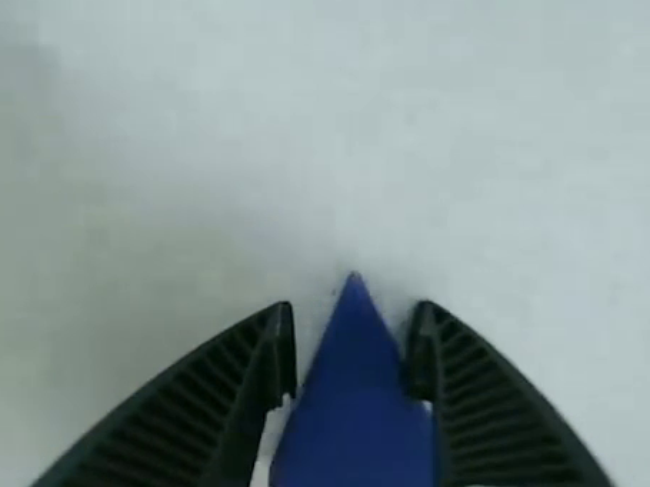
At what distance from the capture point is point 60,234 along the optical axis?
110mm

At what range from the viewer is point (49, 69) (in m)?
0.100

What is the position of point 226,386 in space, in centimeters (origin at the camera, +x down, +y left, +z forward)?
(2.2, 1.5, 10.1)

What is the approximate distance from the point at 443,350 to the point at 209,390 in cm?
3.7

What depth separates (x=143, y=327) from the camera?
115 mm

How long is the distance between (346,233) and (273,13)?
0.037 meters

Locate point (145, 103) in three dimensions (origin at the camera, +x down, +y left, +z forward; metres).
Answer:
(-0.022, 0.028, 0.101)

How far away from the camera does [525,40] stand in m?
0.095

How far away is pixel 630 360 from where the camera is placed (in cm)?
11.5

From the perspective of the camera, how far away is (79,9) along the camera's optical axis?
9.6cm

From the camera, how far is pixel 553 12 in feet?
0.308

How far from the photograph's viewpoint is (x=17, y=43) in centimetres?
9.9

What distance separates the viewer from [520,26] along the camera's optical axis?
3.73 inches

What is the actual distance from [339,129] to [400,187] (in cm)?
1.4

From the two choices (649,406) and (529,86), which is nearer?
(529,86)

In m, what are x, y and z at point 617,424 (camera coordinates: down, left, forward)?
(0.034, -0.054, 0.120)

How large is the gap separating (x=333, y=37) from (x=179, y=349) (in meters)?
0.061

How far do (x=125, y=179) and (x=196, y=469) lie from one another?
4.7cm

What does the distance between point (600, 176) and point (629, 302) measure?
0.93 inches

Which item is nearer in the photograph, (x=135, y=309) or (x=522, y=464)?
(x=522, y=464)
